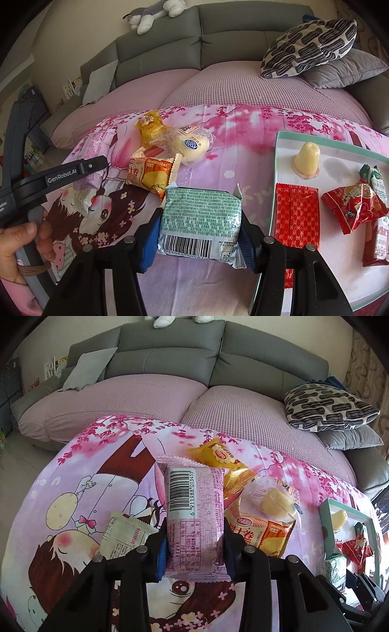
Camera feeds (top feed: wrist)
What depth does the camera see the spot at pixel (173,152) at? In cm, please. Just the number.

19.8

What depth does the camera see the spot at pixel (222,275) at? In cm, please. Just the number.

12.3

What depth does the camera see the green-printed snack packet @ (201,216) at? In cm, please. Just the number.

9.7

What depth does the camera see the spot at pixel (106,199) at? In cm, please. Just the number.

22.2

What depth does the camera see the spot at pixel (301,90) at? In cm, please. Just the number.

29.4

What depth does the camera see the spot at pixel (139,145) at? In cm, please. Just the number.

28.4

